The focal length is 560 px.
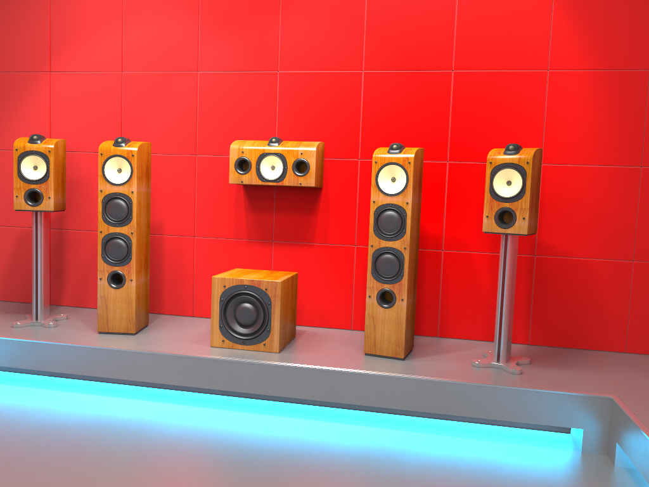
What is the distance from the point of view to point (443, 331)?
3217 millimetres

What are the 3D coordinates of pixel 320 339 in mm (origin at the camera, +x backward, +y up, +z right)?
(-3074, -525, -23)

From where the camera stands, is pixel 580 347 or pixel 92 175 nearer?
pixel 580 347

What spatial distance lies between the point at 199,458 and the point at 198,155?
1.87m

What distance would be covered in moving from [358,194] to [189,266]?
1.14 metres

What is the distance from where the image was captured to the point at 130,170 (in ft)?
9.63

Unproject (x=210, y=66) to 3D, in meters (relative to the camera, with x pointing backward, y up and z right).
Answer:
(-3.37, 1.06, -0.69)

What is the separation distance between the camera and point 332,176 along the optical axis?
129 inches

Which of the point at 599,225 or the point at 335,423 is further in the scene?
the point at 599,225

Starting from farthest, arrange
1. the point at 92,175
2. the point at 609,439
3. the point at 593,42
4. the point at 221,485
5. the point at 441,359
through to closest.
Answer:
the point at 92,175
the point at 593,42
the point at 441,359
the point at 609,439
the point at 221,485

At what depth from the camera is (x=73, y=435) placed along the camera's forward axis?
2.34 metres

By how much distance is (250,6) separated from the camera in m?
3.30

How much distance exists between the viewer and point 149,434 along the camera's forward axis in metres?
2.37

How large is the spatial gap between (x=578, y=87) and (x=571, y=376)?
59.6 inches

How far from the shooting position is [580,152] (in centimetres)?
301

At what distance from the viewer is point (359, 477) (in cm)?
207

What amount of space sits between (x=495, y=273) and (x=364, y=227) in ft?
2.57

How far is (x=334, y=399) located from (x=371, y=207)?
0.92m

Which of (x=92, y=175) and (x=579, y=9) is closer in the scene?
(x=579, y=9)

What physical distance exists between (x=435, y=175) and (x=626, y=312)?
1262 millimetres

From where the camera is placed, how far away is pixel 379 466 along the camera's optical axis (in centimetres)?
217

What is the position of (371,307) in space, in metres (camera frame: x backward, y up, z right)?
(-2.77, -0.32, 0.23)

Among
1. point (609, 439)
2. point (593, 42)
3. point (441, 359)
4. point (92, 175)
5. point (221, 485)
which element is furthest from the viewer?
point (92, 175)
